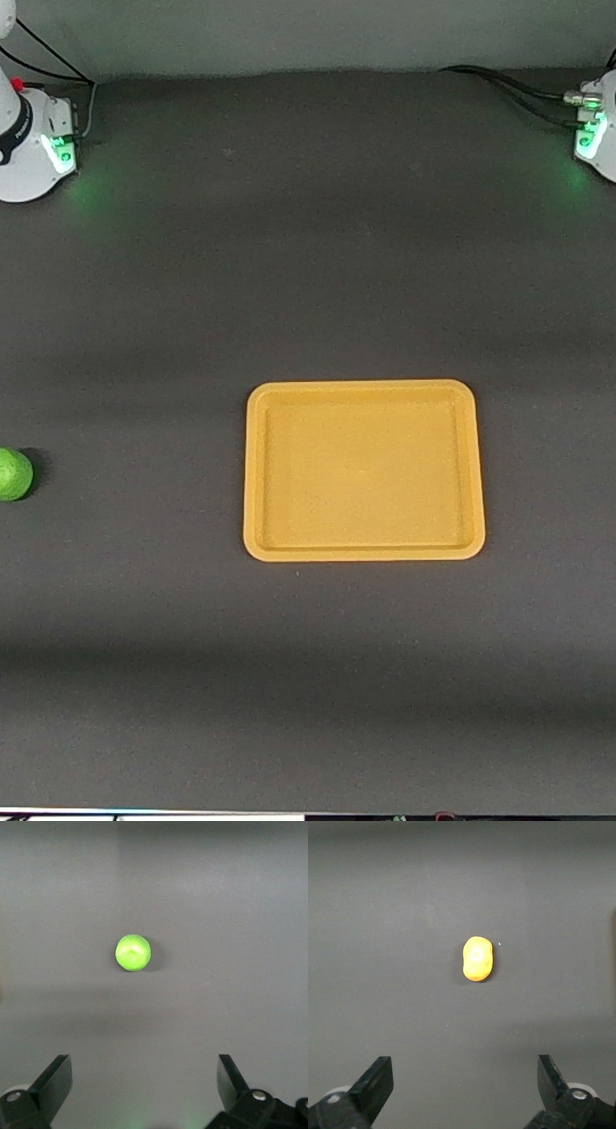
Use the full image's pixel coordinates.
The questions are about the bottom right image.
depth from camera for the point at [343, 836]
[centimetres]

Depth: 57.3 centimetres.

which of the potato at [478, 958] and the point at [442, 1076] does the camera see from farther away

The point at [442, 1076] is deeper.

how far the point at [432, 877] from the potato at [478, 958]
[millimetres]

Around 212 millimetres, point to point.

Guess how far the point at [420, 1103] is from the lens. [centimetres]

Depth: 59.3 centimetres.

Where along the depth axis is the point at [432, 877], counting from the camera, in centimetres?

Its depth is about 55.5 centimetres.

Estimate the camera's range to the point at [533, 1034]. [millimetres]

Its depth is about 550 millimetres.

